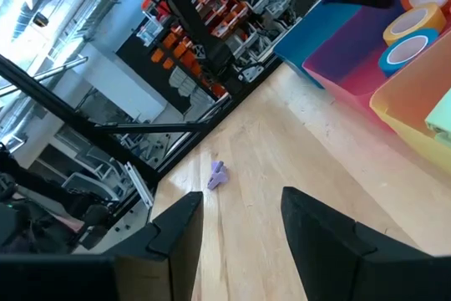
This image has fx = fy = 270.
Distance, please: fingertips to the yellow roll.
The yellow roll is 36.1 cm away.

